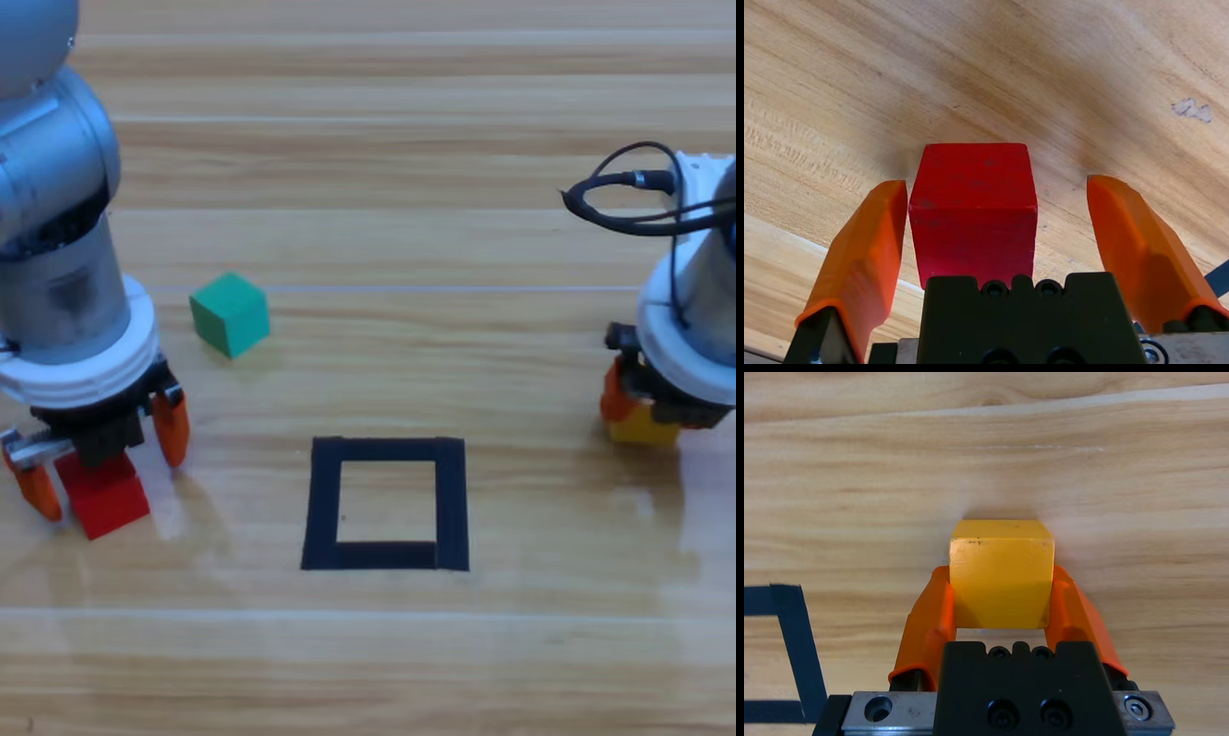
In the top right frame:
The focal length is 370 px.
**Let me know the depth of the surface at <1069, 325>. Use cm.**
Approximately 6.9 cm.

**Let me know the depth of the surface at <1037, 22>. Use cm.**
Approximately 11.8 cm.

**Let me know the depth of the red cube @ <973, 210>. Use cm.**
Approximately 10.8 cm.

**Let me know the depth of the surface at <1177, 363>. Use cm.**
Approximately 7.1 cm.

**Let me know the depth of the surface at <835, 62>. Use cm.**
Approximately 12.4 cm.

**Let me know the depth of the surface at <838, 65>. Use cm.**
Approximately 12.5 cm.

